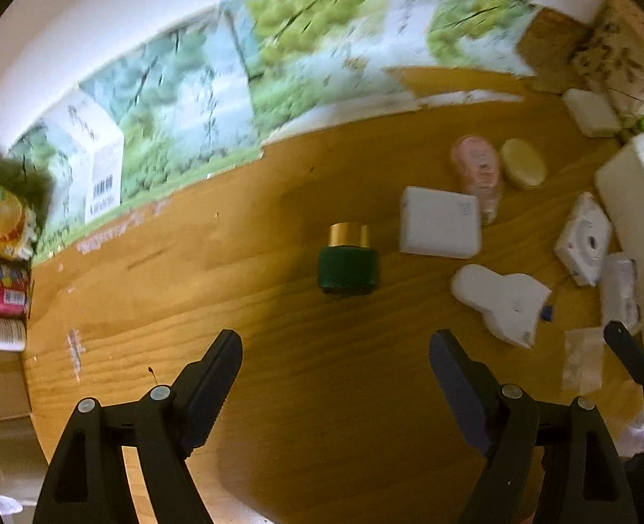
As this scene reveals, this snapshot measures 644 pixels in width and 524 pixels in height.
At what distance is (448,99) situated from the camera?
0.236 m

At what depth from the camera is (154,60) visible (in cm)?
17.9

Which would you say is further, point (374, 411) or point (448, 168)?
point (448, 168)

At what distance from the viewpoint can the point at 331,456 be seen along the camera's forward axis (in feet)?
0.587

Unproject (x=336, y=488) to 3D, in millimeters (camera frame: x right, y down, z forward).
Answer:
(9, 178, 173)

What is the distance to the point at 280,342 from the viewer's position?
19.8 cm

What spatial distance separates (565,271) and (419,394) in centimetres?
18.0

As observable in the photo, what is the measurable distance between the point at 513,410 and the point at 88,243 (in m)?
0.344

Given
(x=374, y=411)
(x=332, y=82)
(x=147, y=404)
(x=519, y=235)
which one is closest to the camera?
(x=147, y=404)

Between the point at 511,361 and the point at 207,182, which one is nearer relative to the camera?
the point at 511,361

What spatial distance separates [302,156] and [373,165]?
6.0 centimetres

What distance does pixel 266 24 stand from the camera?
19.0 centimetres

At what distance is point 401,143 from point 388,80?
0.080m

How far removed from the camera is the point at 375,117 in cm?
23.2

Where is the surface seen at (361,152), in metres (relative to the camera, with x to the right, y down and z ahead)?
(0.033, -0.091, 0.225)

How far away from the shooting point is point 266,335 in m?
0.200

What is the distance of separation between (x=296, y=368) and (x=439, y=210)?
15.0 cm

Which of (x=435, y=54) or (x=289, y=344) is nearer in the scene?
(x=289, y=344)

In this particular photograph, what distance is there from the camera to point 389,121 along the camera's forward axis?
9.10 inches

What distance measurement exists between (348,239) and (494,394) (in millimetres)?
128

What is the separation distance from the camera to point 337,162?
224 mm

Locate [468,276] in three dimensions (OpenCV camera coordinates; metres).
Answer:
(0.105, 0.011, 0.186)

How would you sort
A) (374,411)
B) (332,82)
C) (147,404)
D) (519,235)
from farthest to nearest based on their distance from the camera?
(332,82) > (519,235) > (374,411) > (147,404)
